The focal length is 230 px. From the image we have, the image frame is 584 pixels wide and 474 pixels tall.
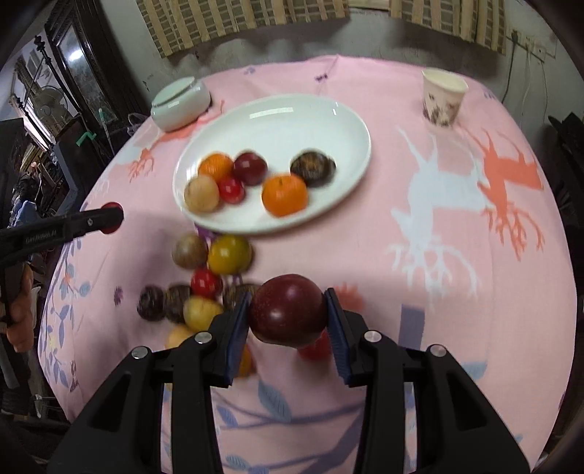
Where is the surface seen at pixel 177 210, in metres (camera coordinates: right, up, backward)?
(-0.154, 0.038, -0.279)

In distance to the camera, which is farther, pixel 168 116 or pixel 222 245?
pixel 168 116

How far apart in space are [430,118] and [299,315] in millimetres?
337

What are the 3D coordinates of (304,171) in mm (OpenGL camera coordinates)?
(16, 69, -225)

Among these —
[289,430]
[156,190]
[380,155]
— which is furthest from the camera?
[156,190]

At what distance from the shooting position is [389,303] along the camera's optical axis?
0.572ft

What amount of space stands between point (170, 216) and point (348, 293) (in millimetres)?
245

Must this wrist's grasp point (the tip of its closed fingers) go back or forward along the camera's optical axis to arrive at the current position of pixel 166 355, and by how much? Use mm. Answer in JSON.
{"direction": "back", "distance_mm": 61}

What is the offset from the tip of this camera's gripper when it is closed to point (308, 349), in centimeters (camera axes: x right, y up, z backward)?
(1.4, -4.7, -2.6)

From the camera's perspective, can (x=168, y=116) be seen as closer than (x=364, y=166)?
No

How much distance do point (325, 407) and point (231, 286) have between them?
0.444ft

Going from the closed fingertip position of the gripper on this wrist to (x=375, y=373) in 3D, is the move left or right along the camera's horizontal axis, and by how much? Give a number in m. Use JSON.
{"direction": "right", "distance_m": 0.026}

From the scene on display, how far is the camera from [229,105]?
1.237 ft

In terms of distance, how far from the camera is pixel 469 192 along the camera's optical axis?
0.196 meters

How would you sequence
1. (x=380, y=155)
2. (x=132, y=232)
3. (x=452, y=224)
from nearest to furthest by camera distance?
(x=452, y=224) → (x=380, y=155) → (x=132, y=232)

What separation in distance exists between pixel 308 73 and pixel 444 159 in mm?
344

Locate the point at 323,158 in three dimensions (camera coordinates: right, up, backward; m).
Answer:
(0.036, 0.085, -0.225)

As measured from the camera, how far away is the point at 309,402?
149 mm

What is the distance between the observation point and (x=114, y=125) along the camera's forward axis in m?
1.023

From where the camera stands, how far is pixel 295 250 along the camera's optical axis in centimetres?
21.7

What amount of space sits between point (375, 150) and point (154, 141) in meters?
0.452

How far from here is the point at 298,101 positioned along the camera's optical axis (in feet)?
1.003

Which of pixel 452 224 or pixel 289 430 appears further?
pixel 452 224

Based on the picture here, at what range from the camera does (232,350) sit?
0.241ft

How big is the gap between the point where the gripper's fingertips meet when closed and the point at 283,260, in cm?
8.6

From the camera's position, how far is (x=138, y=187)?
0.325 m

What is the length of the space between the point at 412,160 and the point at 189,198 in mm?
265
